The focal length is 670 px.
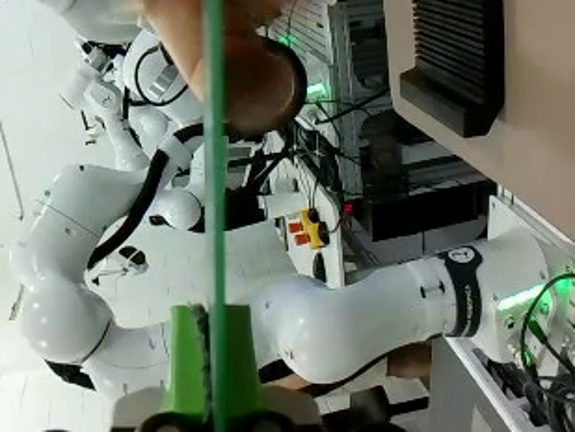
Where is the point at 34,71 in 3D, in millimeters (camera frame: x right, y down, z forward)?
(-1927, -1098, 4792)

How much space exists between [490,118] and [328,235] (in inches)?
56.93

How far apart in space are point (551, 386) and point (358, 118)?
3.785 ft

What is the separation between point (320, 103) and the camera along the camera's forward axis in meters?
1.922

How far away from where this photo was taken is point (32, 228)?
861 millimetres

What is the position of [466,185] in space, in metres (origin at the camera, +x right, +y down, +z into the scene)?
(0.647, -0.102, 2.367)

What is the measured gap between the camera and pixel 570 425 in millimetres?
866

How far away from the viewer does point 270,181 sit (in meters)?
2.790

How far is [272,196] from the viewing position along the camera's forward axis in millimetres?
2633

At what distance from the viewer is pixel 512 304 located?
2.892 ft

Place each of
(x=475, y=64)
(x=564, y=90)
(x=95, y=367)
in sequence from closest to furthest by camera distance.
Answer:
(x=564, y=90) → (x=475, y=64) → (x=95, y=367)

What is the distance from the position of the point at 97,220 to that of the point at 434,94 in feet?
1.561

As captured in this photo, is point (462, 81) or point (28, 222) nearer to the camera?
point (462, 81)

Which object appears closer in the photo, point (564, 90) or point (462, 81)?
point (564, 90)

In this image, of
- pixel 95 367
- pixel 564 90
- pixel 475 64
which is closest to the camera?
pixel 564 90

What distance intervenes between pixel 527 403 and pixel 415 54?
571mm

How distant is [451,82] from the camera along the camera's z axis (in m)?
0.736

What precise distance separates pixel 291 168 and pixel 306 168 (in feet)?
1.079

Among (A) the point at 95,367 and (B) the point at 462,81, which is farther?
(A) the point at 95,367

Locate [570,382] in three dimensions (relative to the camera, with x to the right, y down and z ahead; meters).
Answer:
(0.390, 0.230, 0.848)

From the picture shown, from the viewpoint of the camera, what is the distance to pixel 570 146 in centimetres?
56.9

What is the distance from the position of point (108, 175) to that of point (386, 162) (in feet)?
4.957

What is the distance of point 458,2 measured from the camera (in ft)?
2.206
